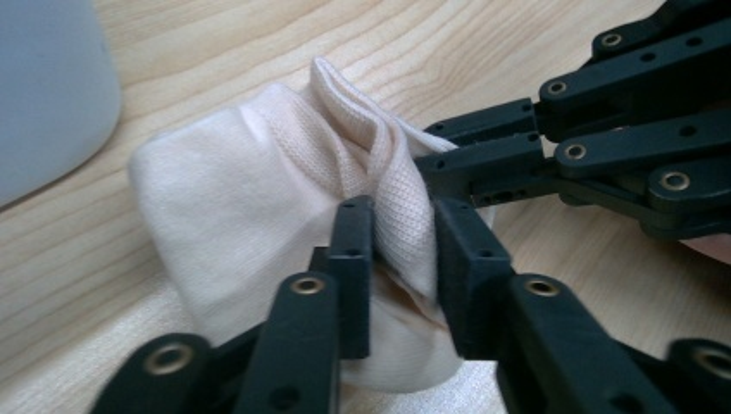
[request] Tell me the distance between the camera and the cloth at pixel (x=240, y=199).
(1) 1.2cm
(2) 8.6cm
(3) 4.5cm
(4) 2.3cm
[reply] 2
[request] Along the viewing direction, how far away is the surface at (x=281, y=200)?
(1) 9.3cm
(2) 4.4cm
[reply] 1
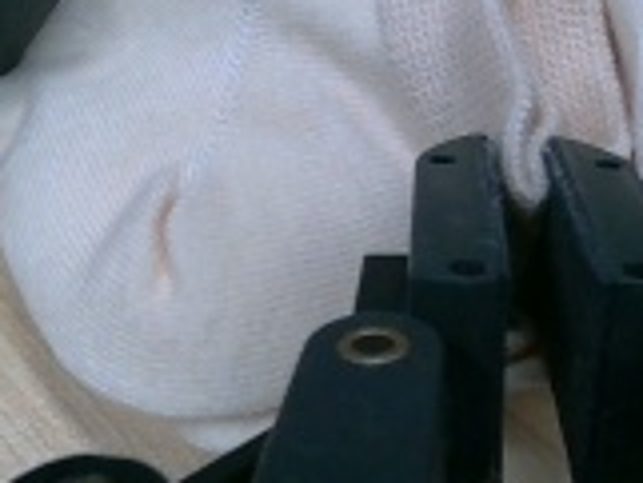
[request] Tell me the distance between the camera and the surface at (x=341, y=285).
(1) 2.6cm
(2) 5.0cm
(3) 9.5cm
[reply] 3
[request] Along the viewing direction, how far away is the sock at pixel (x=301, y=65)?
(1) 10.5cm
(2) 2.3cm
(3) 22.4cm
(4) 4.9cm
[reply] 1
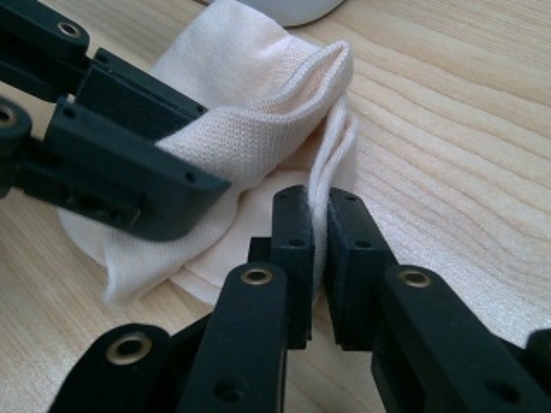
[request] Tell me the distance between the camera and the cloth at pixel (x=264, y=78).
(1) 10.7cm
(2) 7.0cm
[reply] 1
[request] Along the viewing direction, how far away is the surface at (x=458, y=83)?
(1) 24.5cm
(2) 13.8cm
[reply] 2
